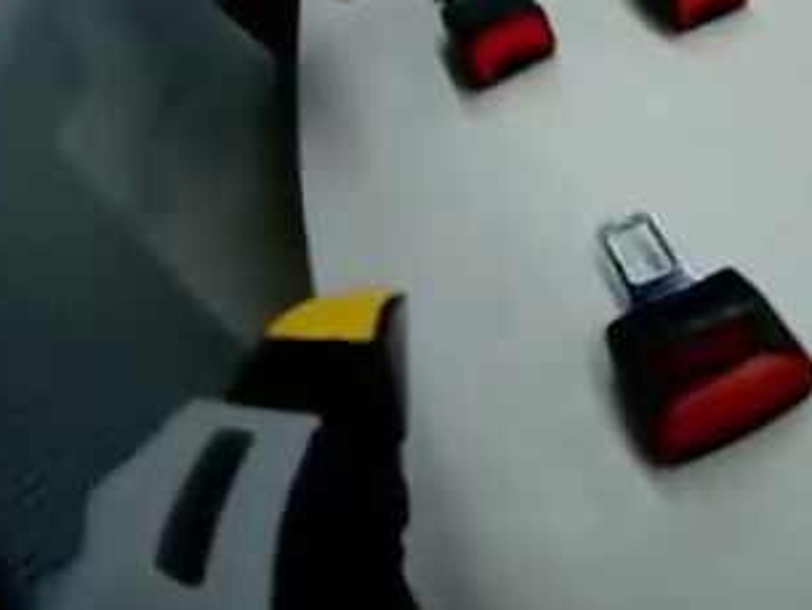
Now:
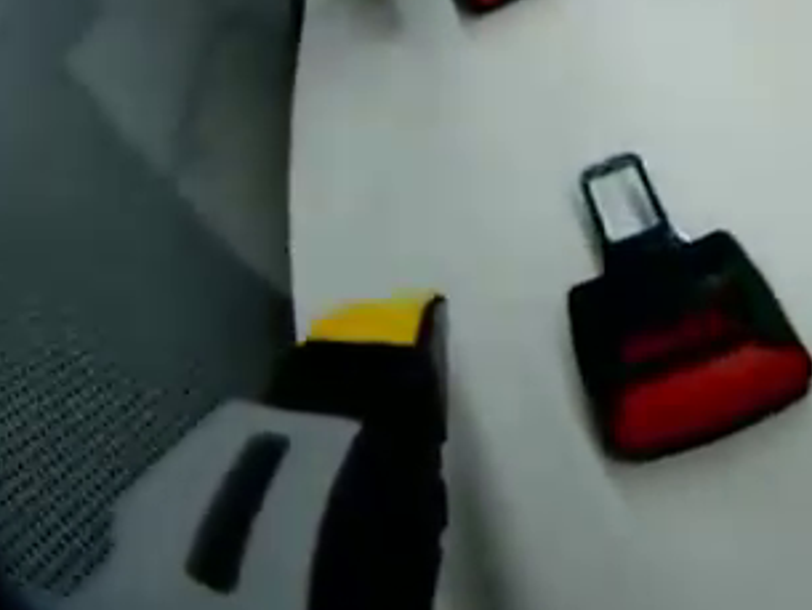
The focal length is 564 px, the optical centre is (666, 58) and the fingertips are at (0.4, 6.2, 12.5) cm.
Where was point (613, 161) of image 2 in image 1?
[627, 219]
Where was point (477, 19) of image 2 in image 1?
[476, 96]
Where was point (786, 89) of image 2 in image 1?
[763, 148]
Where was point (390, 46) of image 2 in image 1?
[393, 126]
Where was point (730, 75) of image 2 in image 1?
[714, 140]
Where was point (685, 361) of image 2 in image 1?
[710, 375]
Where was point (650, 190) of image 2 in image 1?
[662, 241]
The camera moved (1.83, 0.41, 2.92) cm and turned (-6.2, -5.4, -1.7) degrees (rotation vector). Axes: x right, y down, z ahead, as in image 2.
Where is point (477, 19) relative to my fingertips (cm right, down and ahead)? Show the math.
Same point in image 1: (476, 96)
Lens distortion: small
Corrected for the turn = (476, 96) rotated by (6.2, 5.4, 1.7) degrees = (534, 30)
Disparity in x = 534 - 477 = 57 px
Pixels from centre = 534 - 666 = -132 px
Depth = (focal length * move right - pixels from centre * move ahead) / disparity = (564 * 1.83 - (-132) * 2.92) / 57 = (1032.12 - (-385.44)) / 57 = 1417.56 / 57 = 24.9 cm
Right of the camera ≈ -8.7 cm
Down from the camera ≈ -1.8 cm
Offset = (right, down, depth) - fingertips = (-8.7, -1.8, 24.9) - (0.4, 6.2, 12.5) = (-9.1, -8.0, 12.4) cm
Would closing now pinch that exact spot? no
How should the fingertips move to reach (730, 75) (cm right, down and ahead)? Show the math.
Same point in image 1: (714, 140)
Lens distortion: small
Corrected for the turn = (714, 140) rotated by (6.2, 5.4, 1.7) degrees = (766, 81)
Disparity in x = 766 - 730 = 36 px
Pixels from centre = 766 - 666 = 100 px
Depth = (focal length * move right - pixels from centre * move ahead) / disparity = (564 * 1.83 - 100 * 2.92) / 36 = (1032.12 - 292) / 36 = 740.12 / 36 = 20.6 cm
Right of the camera = (x - centre x) * depth / focal length = (730 - 666) * 20.6 / 564 = 2.3 cm
Down from the camera = (y - centre y) * depth / focal length = (75 - 58) * 20.6 / 564 = 0.6 cm
Offset = (right, down, depth) - fingertips = (2.3, 0.6, 20.6) - (0.4, 6.2, 12.5) = (1.9, -5.6, 8.1) cm
Would closing now pinch that exact spot? no
